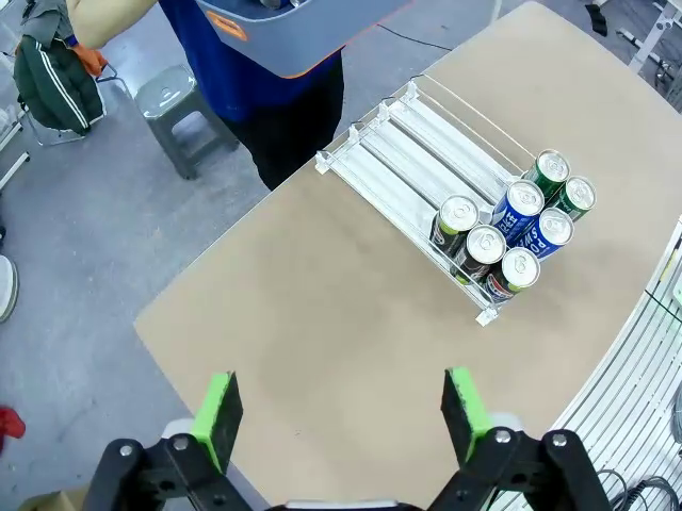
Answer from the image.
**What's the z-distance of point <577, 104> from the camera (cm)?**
From the lens, point <577, 104> is about 64 cm away.

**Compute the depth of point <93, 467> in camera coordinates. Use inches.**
The camera sees point <93, 467> at a depth of 53 in.

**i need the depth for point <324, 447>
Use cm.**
Point <324, 447> sits 51 cm from the camera.

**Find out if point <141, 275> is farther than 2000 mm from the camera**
No.

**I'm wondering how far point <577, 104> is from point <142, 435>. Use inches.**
The vector from point <142, 435> to point <577, 104> has a length of 74 in.

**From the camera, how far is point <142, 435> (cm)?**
In this image, the depth of point <142, 435> is roughly 138 cm.

